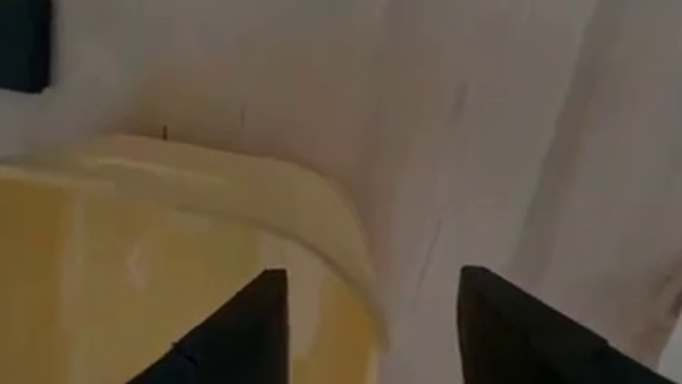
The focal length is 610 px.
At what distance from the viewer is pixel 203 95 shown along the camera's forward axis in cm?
15.1

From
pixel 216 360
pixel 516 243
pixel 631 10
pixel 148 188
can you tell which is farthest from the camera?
pixel 516 243

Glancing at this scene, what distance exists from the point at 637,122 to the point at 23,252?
0.493ft

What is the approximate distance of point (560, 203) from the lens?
0.500ft

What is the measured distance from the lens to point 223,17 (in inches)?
5.68

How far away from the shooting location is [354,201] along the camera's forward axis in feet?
0.515

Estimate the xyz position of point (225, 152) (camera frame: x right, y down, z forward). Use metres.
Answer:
(-0.029, -0.010, 0.155)

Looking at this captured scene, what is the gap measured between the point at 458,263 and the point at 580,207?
33 mm

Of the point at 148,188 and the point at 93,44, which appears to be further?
the point at 93,44

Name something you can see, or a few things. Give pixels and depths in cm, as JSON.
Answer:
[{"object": "yellow bin", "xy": [70, 286], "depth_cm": 16.9}]

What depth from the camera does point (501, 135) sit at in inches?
5.82

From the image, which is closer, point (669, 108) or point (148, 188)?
point (148, 188)

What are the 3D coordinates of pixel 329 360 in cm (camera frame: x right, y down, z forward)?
(-0.3, 4.7, 17.1)

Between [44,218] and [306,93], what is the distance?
0.245 feet

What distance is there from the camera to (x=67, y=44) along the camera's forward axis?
15.0 centimetres

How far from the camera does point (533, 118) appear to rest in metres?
0.146

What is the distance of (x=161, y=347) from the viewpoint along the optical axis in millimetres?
176
